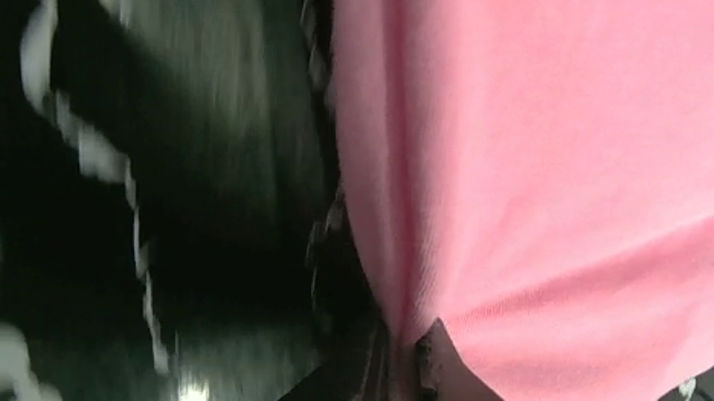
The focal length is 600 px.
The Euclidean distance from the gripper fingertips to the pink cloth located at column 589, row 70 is 3.1 in.
